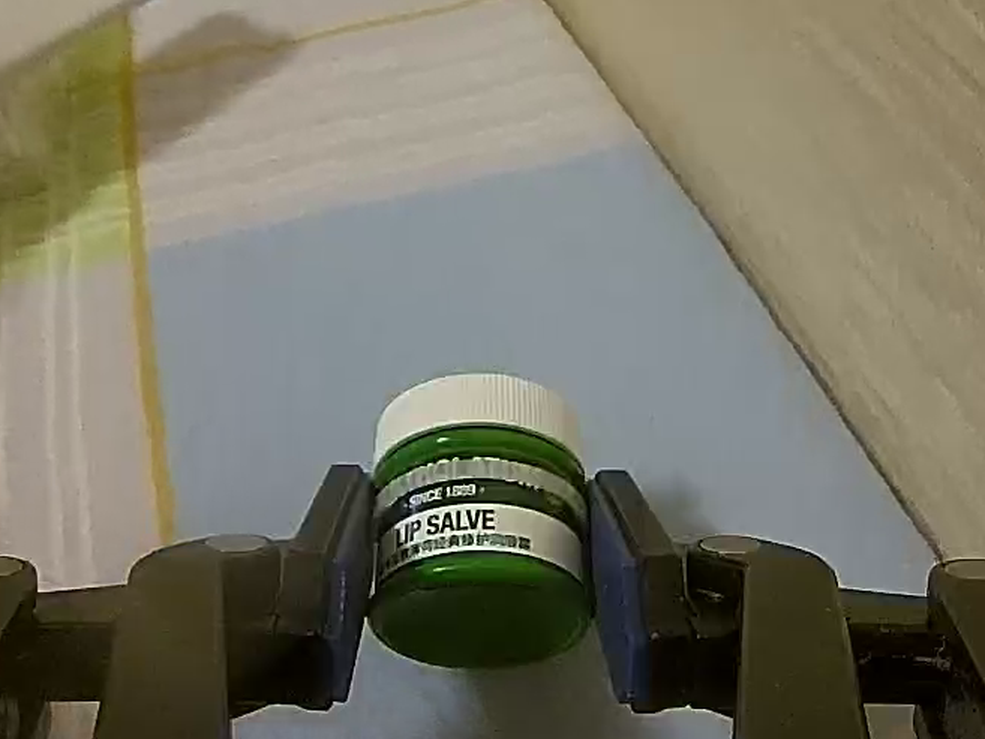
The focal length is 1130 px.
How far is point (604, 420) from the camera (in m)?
0.200
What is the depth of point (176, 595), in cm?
8.3
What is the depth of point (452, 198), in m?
0.249
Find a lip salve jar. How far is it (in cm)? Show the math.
Position in the image: (477, 459)
Opposite edges: (480, 373), (480, 666)
Size in the image = 666 − 373 = 293 px
Physical size ≈ 3.6 cm
Distance from the camera = focal length × physical size / size in the image = 1130 × 3.6 / 293 = 13.9 cm
